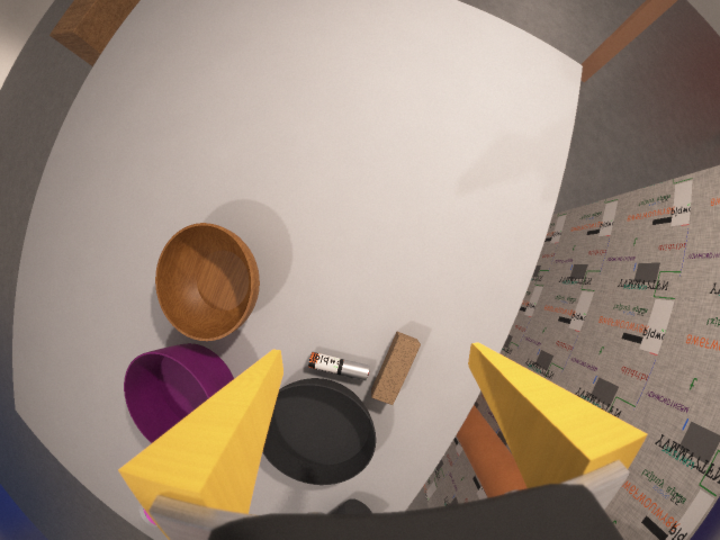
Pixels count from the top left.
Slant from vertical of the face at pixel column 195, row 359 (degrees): 4
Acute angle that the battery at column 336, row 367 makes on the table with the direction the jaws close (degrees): 14
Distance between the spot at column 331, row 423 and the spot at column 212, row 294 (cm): 20.6
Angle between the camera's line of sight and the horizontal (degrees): 88
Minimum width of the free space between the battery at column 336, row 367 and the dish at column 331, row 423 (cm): 0.9
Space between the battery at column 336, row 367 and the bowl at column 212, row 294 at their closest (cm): 7.8
